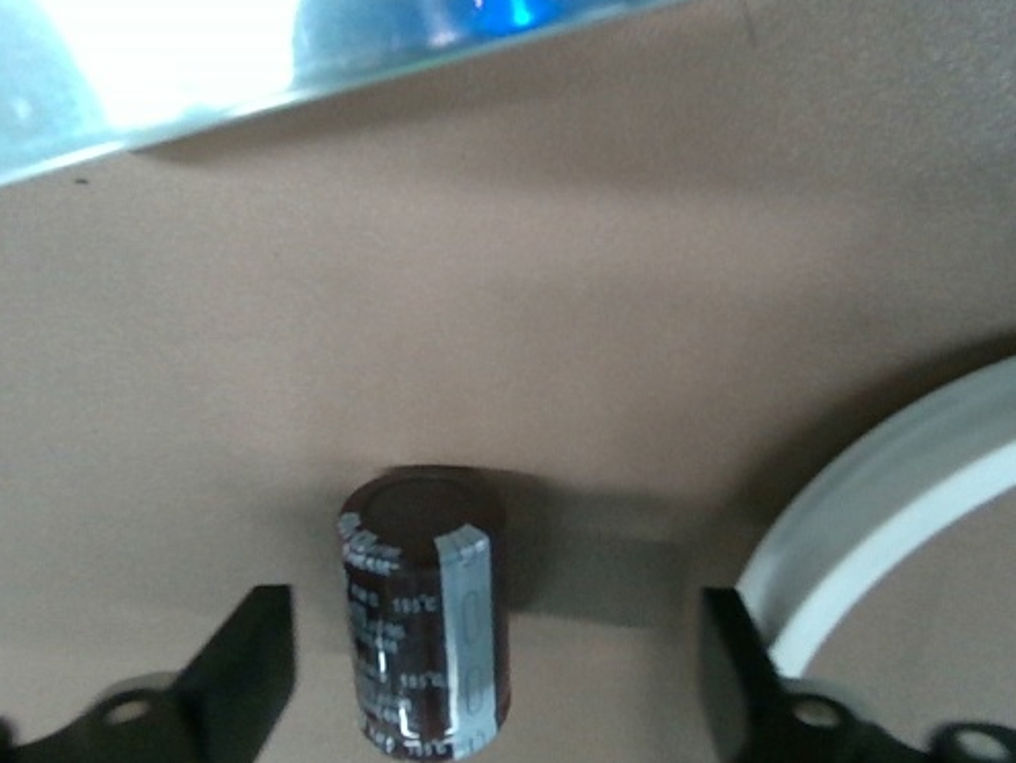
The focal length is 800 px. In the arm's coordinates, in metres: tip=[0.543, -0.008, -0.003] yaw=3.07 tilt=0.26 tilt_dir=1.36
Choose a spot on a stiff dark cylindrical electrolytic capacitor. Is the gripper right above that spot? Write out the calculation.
Stiff dark cylindrical electrolytic capacitor: at (422, 609)
Spot straight below the gripper: (495, 641)
Offset right in the picture ≈ -0.008 m
Offset up in the picture ≈ 0.028 m
Picture right, in the arm's axes = (cos(yaw), sin(yaw)) = (cos(3.07), sin(3.07)) = (-0.997, 0.072)
Picture up, in the arm's axes = (-sin(yaw), cos(yaw)) = (-0.072, -0.997)
Move = offset right × picture right + offset up × picture up = -0.008 × (-0.997, 0.072) + 0.028 × (-0.072, -0.997) = (0.006, -0.028) m
Goal = tip + move = (0.543, -0.008) + (0.006, -0.028) = (0.549, -0.036) m
Distance to move = √(0.006² + (-0.028)²) = 0.029 m
Lined up (within 0.02 m)? 0.029 ≥ 0.02, so no
